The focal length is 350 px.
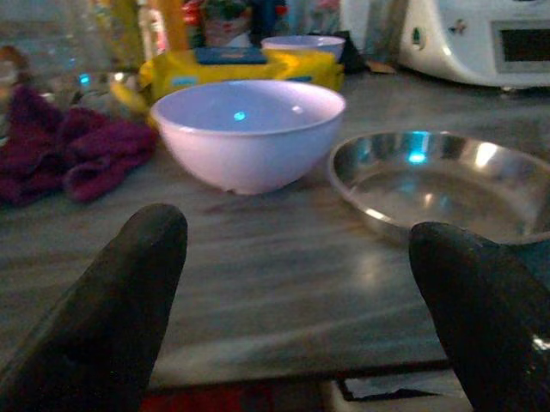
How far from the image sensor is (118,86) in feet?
1.046

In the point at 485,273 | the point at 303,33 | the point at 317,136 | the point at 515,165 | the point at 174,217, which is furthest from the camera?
the point at 303,33

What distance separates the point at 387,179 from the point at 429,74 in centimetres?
39.6

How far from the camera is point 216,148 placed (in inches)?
7.78

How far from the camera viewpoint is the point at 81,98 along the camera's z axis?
1.220ft

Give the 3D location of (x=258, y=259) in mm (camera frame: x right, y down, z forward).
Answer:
(-10, 32, 201)

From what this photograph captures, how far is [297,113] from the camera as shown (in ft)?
0.952

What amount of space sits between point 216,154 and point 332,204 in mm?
89

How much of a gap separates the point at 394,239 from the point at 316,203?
0.063 m

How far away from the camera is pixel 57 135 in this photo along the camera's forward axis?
0.271m

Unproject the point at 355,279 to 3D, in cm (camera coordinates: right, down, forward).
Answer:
(4.2, 4.1, 18.6)

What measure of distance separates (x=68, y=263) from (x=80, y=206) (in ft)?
0.216

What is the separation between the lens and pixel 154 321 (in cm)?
7.6

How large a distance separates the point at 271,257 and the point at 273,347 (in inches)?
2.30

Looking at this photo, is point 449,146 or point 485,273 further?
point 449,146

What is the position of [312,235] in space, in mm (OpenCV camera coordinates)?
(23, 20, 217)

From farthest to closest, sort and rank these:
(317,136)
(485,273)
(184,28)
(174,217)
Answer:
1. (184,28)
2. (317,136)
3. (174,217)
4. (485,273)

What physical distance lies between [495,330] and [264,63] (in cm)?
40.0

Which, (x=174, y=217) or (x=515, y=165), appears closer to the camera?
(x=174, y=217)

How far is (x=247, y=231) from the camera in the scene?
22.2cm

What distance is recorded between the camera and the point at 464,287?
0.246ft

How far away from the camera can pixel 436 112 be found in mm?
424

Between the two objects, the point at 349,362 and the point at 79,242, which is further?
the point at 79,242
